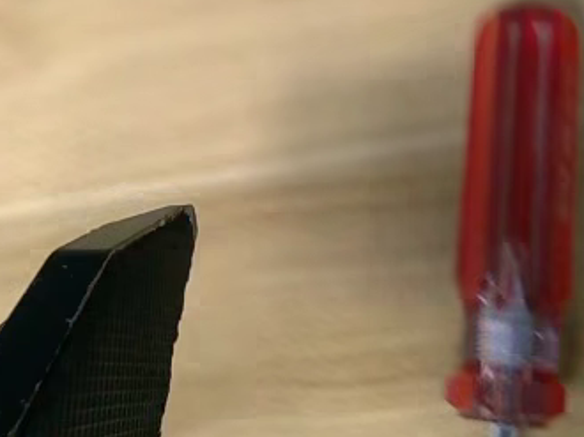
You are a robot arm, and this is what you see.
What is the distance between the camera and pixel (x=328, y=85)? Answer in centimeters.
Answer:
16.9 centimeters.
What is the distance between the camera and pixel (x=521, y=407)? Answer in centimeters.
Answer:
12.8 centimeters.
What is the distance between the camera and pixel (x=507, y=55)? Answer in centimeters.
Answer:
14.2 centimeters.
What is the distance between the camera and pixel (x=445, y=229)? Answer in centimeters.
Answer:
15.3 centimeters.
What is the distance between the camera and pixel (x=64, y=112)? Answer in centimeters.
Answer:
19.3 centimeters.
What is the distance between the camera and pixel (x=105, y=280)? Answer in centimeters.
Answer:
7.4 centimeters.
